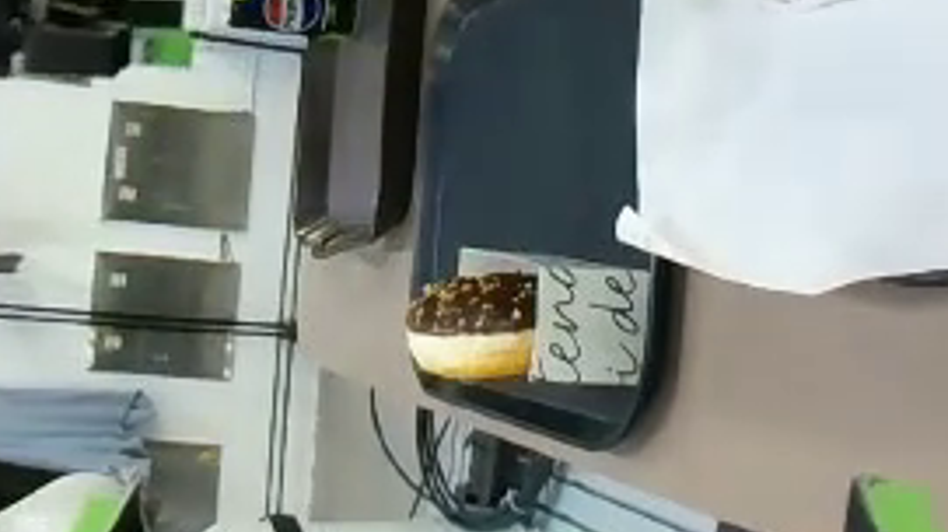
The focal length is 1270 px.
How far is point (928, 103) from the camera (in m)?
0.378
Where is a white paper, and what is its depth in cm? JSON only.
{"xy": [589, 330], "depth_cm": 55.3}
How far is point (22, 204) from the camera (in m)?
3.970
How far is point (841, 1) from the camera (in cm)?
42.3
